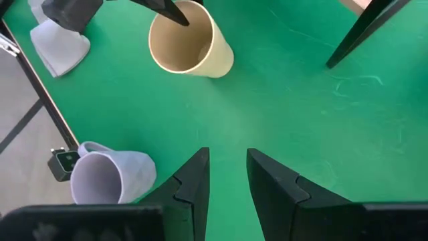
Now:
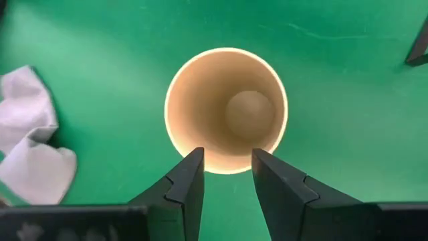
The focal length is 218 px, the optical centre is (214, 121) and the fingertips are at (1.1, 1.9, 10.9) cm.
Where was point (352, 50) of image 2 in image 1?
[301, 44]
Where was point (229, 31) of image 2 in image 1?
out of view
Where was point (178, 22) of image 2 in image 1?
out of view
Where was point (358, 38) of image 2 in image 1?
[309, 37]
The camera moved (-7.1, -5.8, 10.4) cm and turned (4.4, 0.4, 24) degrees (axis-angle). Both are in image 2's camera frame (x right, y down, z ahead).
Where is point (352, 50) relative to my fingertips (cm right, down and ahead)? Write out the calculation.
Match in image 1: (301, 44)
Lens distortion: small
Corrected for the turn = (301, 44) rotated by (-4.4, -0.4, -24) degrees = (263, 35)
Disparity in x = 263 - 352 = -89 px
Pixels from centre = 263 - 214 = 49 px
Depth = (focal length * move right - pixels from centre * move ahead) / disparity = (218 * (-7.1) - 49 * 10.4) / (-89) = (-1547.8 - 509.6) / (-89) = -2057.4 / (-89) = 23.1 cm
Right of the camera: about 14.9 cm
Down from the camera: about -7.6 cm
From the fingertips = (right, down, depth) - fingertips = (14.9, -7.6, 23.1) - (1.1, 1.9, 10.9) = (13.8, -9.5, 12.2) cm
Between the fingers? no
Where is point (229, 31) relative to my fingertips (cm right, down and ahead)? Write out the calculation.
Match in image 1: out of view, so can't triangulate
Estimated depth: about 26.0 cm
Right of the camera = (x - centre x) * depth / focal length = (229 - 214) * 26.0 / 218 = 1.8 cm
Down from the camera = (y - centre y) * depth / focal length = (31 - 121) * 26.0 / 218 = -10.7 cm
From the fingertips = (right, down, depth) - fingertips = (1.8, -10.7, 26.0) - (1.1, 1.9, 10.9) = (0.7, -12.6, 15.1) cm
Between the fingers? no
